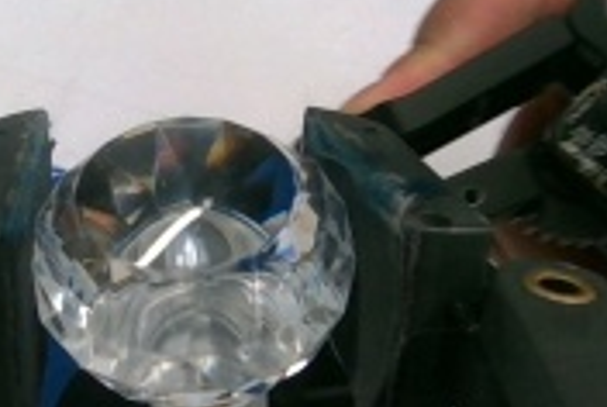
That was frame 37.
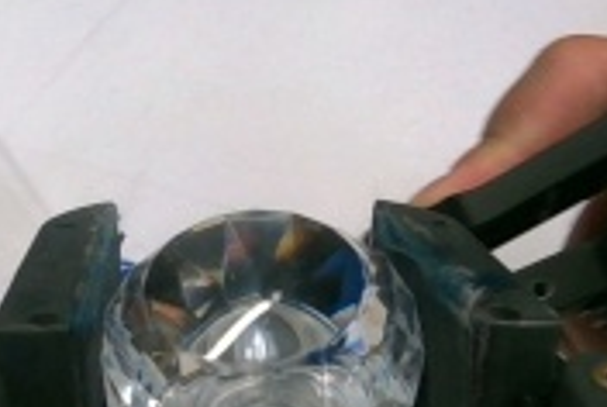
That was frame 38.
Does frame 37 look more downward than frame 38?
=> yes
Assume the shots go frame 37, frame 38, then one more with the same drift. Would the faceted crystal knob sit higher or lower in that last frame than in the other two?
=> lower
